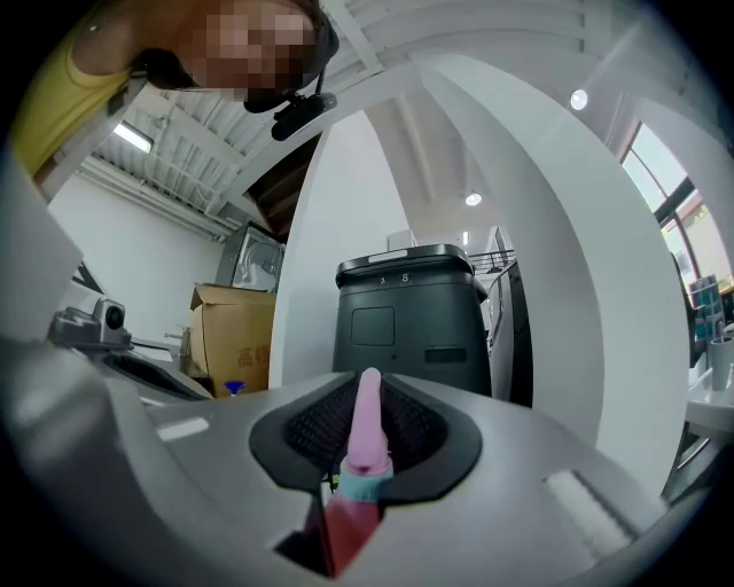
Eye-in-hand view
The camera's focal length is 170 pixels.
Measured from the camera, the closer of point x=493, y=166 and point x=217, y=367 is point x=493, y=166.
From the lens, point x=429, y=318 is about 495 mm away.
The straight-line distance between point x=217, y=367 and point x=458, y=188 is 6417 mm.
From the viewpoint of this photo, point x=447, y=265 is 516 mm away.
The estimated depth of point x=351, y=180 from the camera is 1251 mm.
